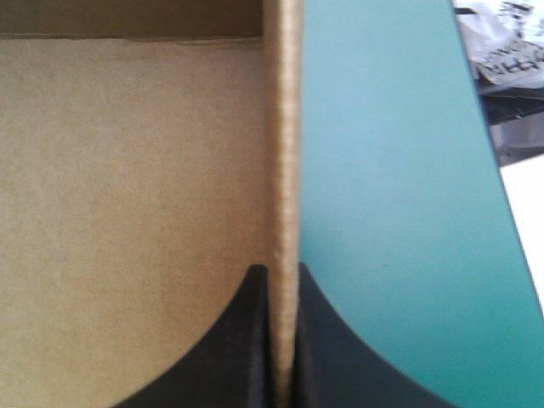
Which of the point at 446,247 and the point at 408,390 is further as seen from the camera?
the point at 446,247

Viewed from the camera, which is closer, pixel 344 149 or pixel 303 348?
pixel 303 348

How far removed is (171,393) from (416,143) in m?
0.21

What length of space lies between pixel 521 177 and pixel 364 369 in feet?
0.96

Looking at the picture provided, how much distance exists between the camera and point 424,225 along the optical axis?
0.775ft

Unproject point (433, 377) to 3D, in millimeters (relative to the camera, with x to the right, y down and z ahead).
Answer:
(90, 107, 234)

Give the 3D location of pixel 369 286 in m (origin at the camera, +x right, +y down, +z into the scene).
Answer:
(0.055, 0.058, 0.237)

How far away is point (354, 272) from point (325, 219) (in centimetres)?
3.4

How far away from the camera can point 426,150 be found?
23.8cm

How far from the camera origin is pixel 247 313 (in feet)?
0.30

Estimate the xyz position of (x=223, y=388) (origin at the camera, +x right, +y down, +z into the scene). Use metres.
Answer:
(-0.007, 0.031, 0.064)

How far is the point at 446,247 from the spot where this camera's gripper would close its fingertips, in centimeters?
15.0

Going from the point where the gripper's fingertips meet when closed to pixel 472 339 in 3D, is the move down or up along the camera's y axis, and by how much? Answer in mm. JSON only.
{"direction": "down", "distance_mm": 54}

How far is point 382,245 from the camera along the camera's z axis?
0.772 feet

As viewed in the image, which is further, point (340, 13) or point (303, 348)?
point (340, 13)

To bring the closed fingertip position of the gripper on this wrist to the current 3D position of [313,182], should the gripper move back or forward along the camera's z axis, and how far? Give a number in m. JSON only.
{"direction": "forward", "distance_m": 0.115}

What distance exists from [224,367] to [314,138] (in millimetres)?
180

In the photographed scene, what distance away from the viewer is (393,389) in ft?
0.21

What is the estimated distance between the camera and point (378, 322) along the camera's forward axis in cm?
23.5

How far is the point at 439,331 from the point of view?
0.770 ft

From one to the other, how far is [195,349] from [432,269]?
0.19m

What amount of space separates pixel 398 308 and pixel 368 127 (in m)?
0.10

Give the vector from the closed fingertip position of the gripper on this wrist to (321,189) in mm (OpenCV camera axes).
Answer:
(27, -29, 115)

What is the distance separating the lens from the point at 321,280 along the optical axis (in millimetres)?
234

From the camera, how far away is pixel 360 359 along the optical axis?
0.242ft
